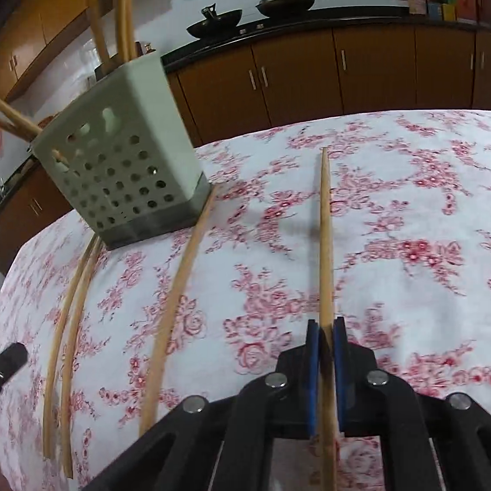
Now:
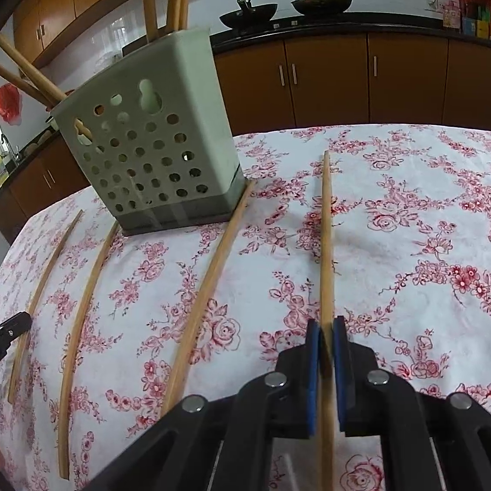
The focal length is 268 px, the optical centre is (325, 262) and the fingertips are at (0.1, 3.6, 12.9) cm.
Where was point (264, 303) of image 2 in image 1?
[227, 293]
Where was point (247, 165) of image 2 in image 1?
[213, 171]
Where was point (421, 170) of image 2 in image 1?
[375, 155]
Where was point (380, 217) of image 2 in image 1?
[332, 203]
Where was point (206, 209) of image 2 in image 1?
[175, 217]
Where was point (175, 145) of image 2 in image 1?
[140, 162]
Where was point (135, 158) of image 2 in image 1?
[107, 177]
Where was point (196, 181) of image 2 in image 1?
[163, 192]
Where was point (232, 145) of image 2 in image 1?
[195, 155]
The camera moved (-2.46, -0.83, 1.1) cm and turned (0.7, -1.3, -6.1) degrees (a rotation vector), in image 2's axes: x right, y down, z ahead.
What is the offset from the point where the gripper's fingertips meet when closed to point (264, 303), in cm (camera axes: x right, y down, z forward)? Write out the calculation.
Same point in image 1: (227, 293)
Lens distortion: too large to triangulate
Depth by eye ≈ 14.6 cm
Right of the camera = (x − centre x) × depth ÷ focal length = (264 − 325) × 14.6 ÷ 268 = -3.3 cm
Down from the camera = (y − centre y) × depth ÷ focal length = (303 − 262) × 14.6 ÷ 268 = 2.2 cm
Offset = (right, down, depth) − fingertips = (-3.3, 2.2, 14.6) − (0.1, 3.6, 12.9) = (-3.4, -1.4, 1.7) cm
Between the fingers? no
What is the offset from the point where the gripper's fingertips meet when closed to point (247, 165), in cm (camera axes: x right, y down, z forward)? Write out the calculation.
Same point in image 1: (213, 171)
Lens distortion: too large to triangulate
Depth by eye ≈ 25.1 cm
Right of the camera ≈ -7.9 cm
Down from the camera ≈ -9.9 cm
Offset = (right, down, depth) − fingertips = (-7.9, -9.9, 25.1) − (0.1, 3.6, 12.9) = (-8.0, -13.5, 12.2) cm
Between the fingers? no
